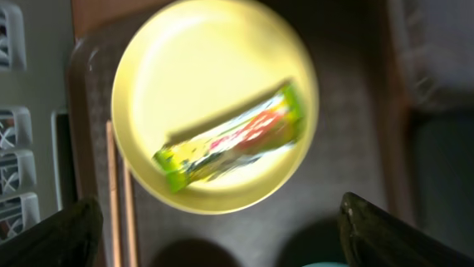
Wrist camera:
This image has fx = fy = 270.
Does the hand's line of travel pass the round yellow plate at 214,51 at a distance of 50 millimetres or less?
yes
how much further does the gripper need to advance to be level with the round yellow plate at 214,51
16.9 centimetres
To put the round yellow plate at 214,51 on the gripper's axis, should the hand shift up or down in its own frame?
up
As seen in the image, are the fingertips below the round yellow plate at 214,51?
yes
